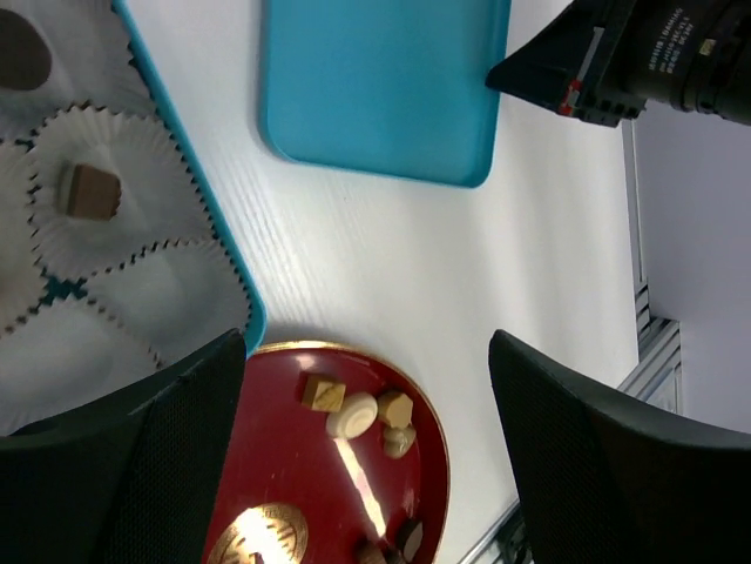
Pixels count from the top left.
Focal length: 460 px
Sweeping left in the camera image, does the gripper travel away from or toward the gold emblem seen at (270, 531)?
toward
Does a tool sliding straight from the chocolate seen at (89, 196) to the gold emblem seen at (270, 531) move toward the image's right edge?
yes
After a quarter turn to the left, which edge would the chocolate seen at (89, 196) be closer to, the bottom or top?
bottom
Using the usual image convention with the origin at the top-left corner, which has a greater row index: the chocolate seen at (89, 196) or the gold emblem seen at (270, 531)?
the gold emblem
